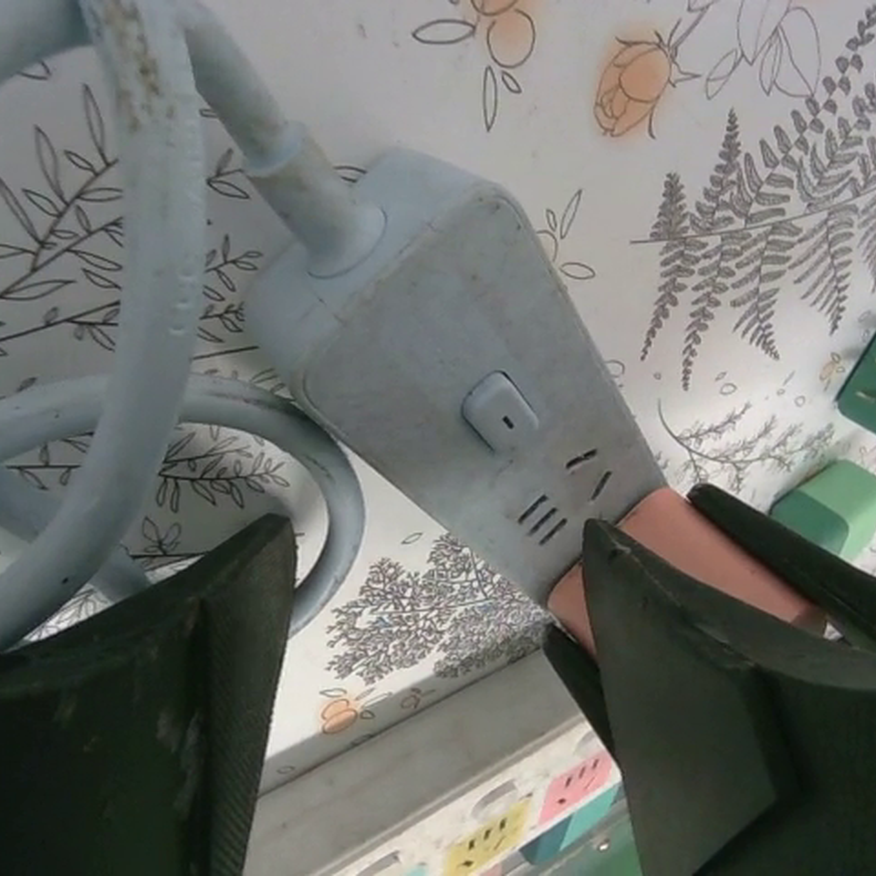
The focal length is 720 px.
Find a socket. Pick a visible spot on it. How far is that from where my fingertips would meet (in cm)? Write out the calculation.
Where the fingertips would meet: at (435, 529), depth ≈ 14.9 cm
Socket: at (446, 356), depth ≈ 11.2 cm
Forward = object depth - fingertip depth = 11.2 - 14.9 = -3.7 cm
Right of the fingertips ≈ 0.1 cm
Down from the fingertips ≈ -3.2 cm
Straight-line distance = √(forward² + right² + down²) = √((-3.7)² + 0.1² + (-3.2)²) = 4.9 cm
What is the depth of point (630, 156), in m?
0.147
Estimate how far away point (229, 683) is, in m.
0.102
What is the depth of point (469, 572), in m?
0.201
